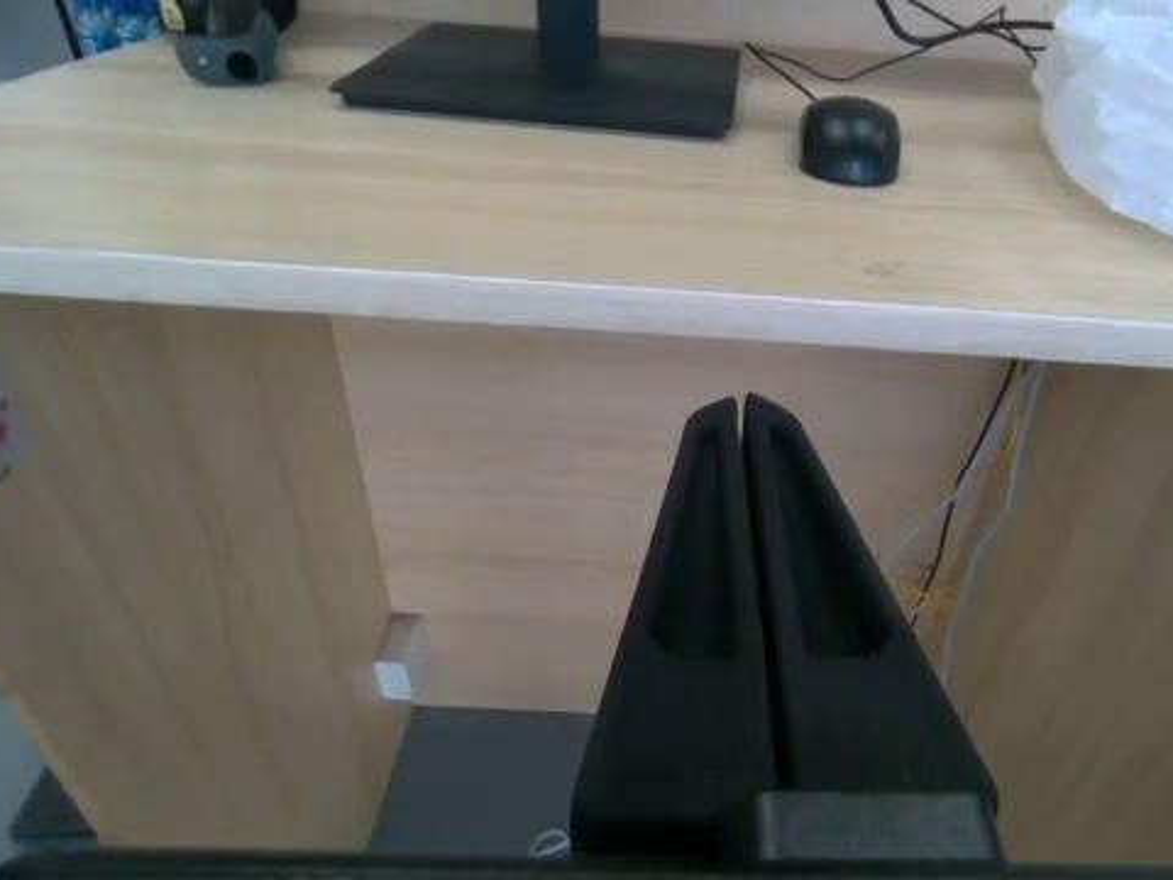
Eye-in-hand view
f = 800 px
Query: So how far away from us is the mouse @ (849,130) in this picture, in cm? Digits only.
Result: 38.6
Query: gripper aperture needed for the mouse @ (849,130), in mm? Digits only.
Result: 48
